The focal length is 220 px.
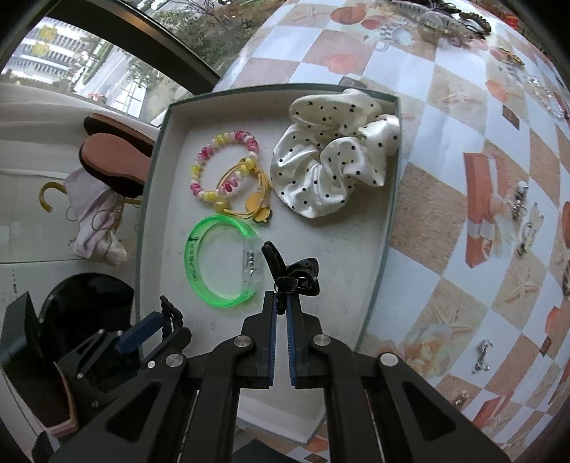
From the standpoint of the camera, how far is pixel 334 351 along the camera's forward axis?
72 mm

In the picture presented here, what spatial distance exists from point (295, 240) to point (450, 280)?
12.9 centimetres

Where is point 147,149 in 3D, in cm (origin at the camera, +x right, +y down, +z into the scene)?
(-35.6, -25.2, 47.6)

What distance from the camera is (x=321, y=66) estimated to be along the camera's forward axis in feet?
0.52

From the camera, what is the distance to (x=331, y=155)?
122 mm

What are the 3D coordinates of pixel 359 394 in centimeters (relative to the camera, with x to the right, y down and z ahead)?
(2.3, 4.4, 4.9)

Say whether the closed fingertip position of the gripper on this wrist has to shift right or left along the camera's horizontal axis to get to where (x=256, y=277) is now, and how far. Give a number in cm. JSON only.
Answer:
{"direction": "left", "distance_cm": 1.9}

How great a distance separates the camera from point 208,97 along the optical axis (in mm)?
158

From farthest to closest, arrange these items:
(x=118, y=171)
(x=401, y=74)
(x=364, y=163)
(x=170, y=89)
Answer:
1. (x=170, y=89)
2. (x=118, y=171)
3. (x=401, y=74)
4. (x=364, y=163)

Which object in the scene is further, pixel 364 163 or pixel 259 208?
pixel 259 208

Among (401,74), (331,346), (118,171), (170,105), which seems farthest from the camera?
(118,171)

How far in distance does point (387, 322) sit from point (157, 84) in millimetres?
2828

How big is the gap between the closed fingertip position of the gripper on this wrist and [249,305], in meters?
0.06

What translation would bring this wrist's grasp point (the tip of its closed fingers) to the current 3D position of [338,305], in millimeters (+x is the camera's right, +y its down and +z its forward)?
(44, 11, 27)

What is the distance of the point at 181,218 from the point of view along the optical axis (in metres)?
0.21

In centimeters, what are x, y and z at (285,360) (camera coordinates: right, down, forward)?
(0.5, 10.2, 17.2)

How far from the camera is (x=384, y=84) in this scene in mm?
140

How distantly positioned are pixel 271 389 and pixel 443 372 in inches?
6.37

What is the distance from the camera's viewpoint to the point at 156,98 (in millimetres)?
1697

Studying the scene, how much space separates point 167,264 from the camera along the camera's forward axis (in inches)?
8.45

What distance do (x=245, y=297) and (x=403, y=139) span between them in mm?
183

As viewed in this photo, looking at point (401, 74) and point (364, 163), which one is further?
point (401, 74)

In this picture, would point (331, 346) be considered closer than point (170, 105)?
Yes

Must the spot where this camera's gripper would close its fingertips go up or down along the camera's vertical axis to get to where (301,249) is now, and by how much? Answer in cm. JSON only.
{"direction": "up", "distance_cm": 3.2}

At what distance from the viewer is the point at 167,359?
0.209 ft

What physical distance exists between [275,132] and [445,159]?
0.473ft

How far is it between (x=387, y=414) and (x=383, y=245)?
9.6cm
